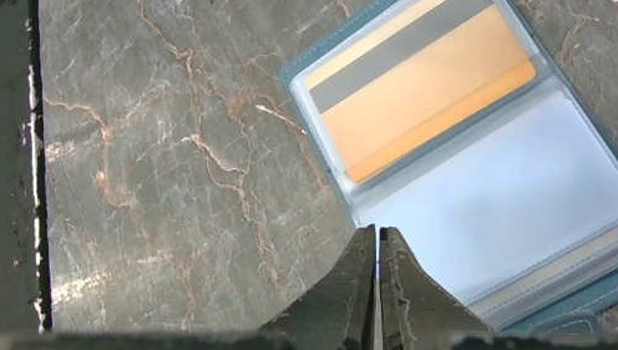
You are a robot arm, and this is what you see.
Q: whats closer to the camera the spot at (47, 127) or the spot at (115, 297)
A: The spot at (115, 297)
Q: how about the spot at (441, 262), is it farther than 0.3 meters from the camera
A: No
Q: What's the depth to the spot at (224, 112)?
A: 0.277 meters
